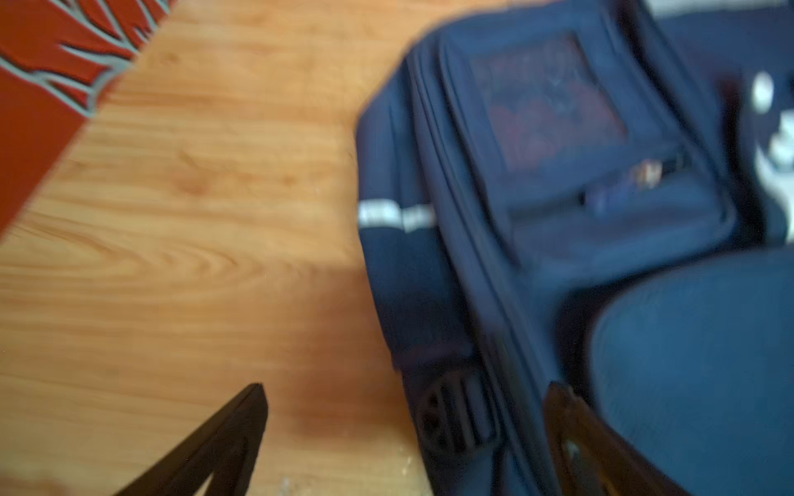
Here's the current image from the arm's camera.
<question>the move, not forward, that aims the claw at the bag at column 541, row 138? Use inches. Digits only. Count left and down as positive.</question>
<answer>[-3.6, -2.4]</answer>
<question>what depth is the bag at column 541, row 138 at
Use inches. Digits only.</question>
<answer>7.1</answer>
